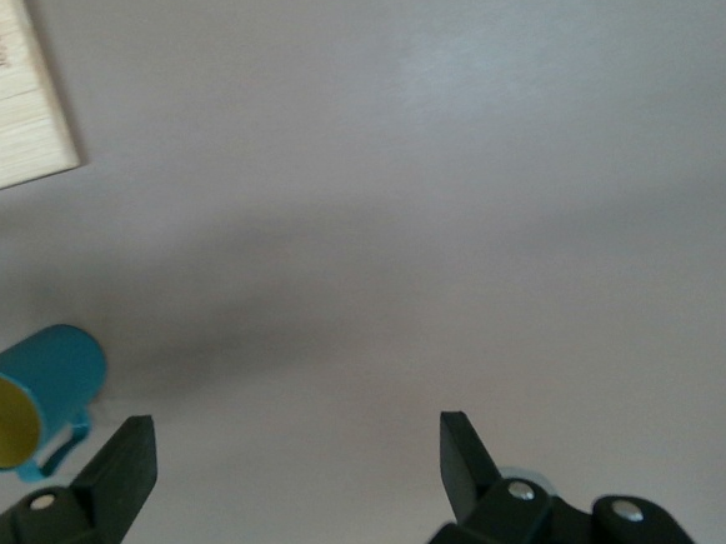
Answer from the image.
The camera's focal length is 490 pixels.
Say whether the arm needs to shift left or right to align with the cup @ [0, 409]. left
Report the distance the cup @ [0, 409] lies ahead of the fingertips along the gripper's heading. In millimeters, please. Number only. 220
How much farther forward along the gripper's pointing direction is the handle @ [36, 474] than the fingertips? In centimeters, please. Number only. 23.2
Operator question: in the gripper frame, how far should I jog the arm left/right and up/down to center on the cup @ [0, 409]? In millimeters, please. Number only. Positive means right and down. (-257, 100)
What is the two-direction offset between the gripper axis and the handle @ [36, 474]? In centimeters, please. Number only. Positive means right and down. (-23.9, 16.4)
